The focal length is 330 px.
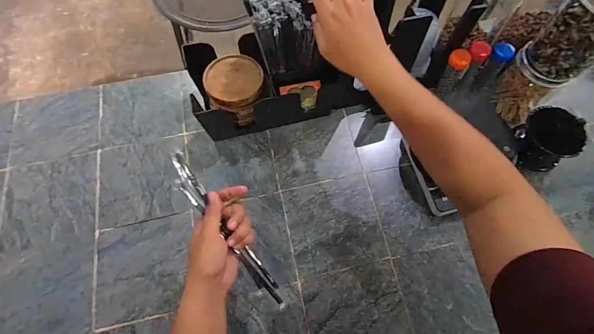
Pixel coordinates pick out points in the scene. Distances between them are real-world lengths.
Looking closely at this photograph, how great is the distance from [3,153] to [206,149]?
35.9cm

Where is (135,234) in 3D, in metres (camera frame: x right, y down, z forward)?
(-0.258, 0.108, 0.557)

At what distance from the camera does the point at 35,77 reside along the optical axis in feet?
6.579

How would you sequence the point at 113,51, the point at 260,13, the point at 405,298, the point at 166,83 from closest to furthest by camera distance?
the point at 260,13, the point at 405,298, the point at 166,83, the point at 113,51

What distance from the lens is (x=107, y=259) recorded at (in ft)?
1.786

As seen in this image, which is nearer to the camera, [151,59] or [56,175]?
[56,175]

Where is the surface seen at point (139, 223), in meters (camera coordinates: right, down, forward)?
(-0.256, 0.092, 0.565)

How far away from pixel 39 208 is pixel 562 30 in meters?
0.858

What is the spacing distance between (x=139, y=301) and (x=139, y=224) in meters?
0.119

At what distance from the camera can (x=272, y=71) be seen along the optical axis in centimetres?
53.2

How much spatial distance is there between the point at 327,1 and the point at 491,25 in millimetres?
415

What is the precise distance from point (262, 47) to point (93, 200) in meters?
0.381

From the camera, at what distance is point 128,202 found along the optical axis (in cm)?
58.0

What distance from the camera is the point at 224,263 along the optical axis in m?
0.381

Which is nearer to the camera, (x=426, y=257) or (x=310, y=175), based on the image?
(x=426, y=257)

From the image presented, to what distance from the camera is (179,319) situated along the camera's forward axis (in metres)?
0.366

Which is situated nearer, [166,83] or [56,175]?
[56,175]

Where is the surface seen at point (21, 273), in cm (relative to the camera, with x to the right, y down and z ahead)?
(-41.9, 16.2, 54.4)

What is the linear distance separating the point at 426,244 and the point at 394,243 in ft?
0.177

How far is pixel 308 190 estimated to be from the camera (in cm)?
56.8

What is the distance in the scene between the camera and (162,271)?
0.533 metres

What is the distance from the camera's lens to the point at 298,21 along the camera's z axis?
437mm

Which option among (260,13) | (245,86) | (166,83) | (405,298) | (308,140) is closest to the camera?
(260,13)
